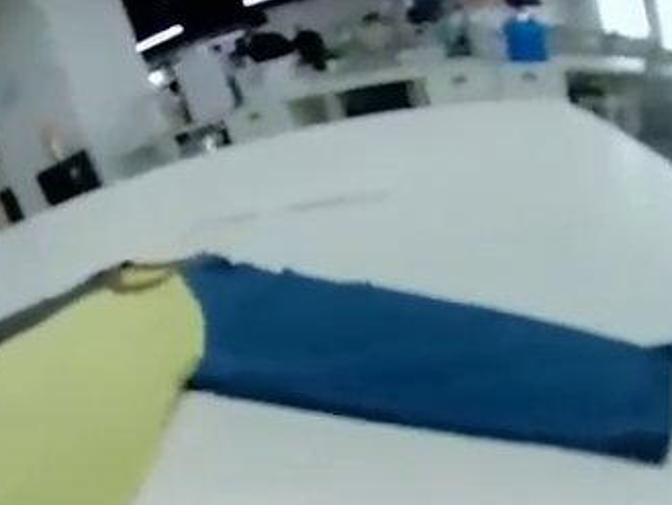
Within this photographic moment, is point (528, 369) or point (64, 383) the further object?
point (64, 383)

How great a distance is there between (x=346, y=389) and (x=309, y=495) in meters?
0.07

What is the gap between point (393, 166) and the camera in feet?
2.03

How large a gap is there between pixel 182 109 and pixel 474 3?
4.74 m

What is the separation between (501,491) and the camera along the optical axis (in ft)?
0.52

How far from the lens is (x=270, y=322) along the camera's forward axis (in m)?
0.32

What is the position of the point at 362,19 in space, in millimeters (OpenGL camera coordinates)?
(507, 3287, -5410)

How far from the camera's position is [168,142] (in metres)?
3.21

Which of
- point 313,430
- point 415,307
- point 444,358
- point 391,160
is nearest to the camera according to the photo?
point 313,430

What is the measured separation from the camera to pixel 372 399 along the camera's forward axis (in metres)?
0.23

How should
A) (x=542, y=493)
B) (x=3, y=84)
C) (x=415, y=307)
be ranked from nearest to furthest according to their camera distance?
(x=542, y=493) → (x=415, y=307) → (x=3, y=84)

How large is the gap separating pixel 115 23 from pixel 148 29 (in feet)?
8.57

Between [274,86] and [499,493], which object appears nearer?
[499,493]

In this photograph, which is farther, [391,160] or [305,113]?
[305,113]

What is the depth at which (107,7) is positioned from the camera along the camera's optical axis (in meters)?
2.73

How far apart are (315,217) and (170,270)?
17.5cm

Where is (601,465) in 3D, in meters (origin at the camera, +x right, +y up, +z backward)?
(0.130, -0.088, -0.155)

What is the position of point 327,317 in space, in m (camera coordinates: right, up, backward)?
(-0.006, -0.047, -0.307)

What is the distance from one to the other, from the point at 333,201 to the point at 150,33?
5998 millimetres

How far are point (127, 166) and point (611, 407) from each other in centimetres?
315.8

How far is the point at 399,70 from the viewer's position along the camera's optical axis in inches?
98.48

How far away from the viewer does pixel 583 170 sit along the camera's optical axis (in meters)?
0.48

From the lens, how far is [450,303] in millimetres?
291
